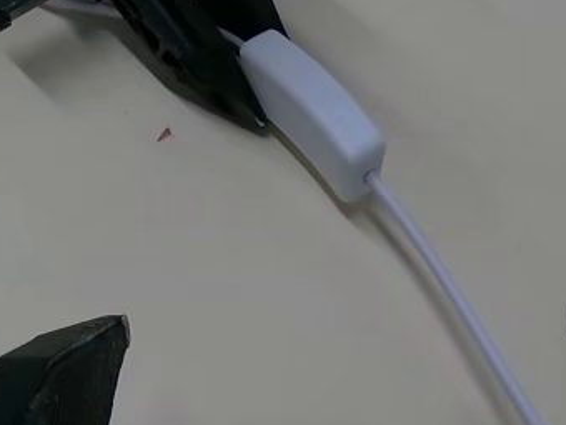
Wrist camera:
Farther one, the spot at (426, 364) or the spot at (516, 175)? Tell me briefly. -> My answer is the spot at (516, 175).
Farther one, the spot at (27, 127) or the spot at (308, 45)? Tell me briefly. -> My answer is the spot at (308, 45).
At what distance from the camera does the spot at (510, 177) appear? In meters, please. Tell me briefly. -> The depth is 0.231 metres.
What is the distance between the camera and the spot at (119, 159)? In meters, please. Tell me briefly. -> I'd estimate 0.217 metres.
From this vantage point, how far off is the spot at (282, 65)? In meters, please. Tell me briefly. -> The camera is 0.215 metres from the spot at (282, 65).
